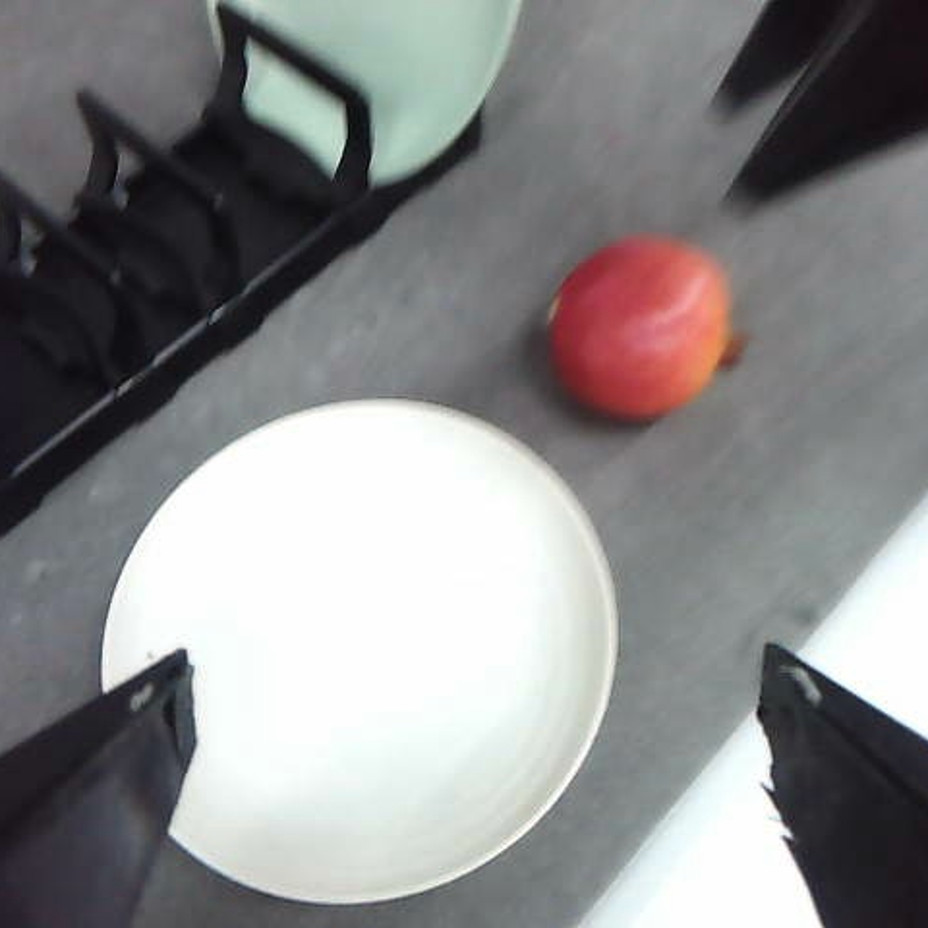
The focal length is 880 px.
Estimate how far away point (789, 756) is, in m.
0.12
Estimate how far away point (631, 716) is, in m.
0.37
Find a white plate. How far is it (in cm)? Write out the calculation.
Pixel: (379, 580)
Edges: (266, 425), (468, 871)
Span in pixels = √((468 - 266)² + (871 - 425)²) = 490 px
Physical span ≈ 20.5 cm
Depth = focal length · physical span / span in pixels = 880 · 20.5 / 490 = 36.8 cm
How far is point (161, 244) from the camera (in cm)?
44.6
